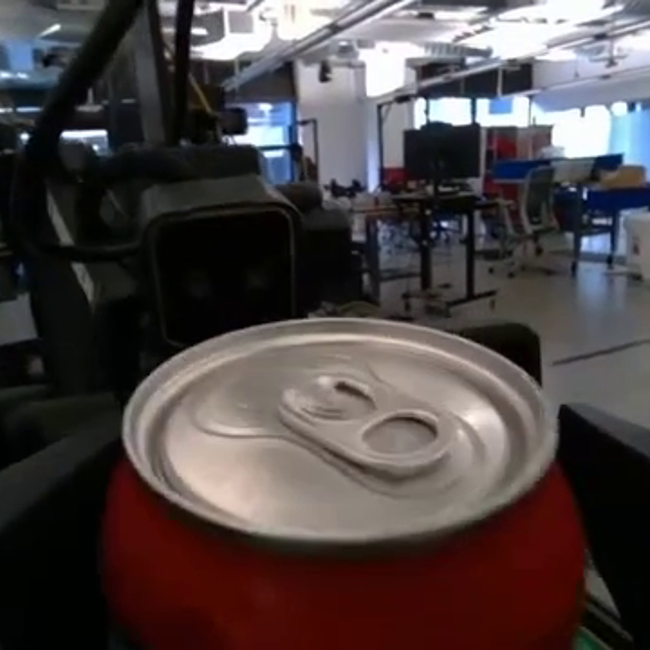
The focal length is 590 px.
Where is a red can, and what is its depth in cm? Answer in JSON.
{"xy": [342, 515], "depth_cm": 7.0}
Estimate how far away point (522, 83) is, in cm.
562.6
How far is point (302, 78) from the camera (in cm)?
563.8
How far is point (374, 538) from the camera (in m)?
0.064
